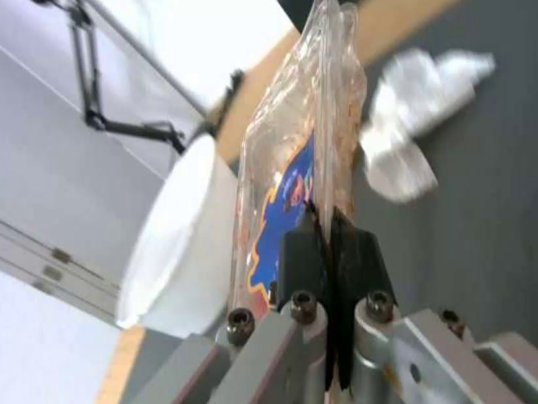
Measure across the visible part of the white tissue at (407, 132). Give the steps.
Actual size ~ 14.4 cm
Edges: (378, 191), (448, 51)
Size in the image = sqrt((448 - 378)**2 + (191 - 51)**2) = 157 px
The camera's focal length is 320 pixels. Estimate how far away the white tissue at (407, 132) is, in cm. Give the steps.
Distance = focal length * actual size / size in the image = 320 * 14.4 / 157 = 29.4 cm
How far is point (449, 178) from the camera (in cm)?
25.6
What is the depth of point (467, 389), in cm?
6.3
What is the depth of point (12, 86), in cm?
101.0
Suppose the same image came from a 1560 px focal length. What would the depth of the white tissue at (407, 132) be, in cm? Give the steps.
Distance = focal length * actual size / size in the image = 1560 * 14.4 / 157 = 143.1 cm
